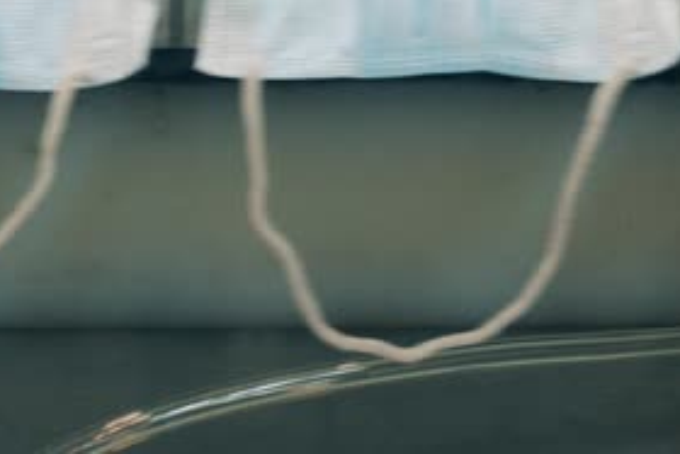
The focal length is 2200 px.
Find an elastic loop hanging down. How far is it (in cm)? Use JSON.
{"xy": [455, 338], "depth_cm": 43.4}
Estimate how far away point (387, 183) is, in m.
0.48
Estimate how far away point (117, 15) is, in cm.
44.2
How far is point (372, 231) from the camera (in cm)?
47.9
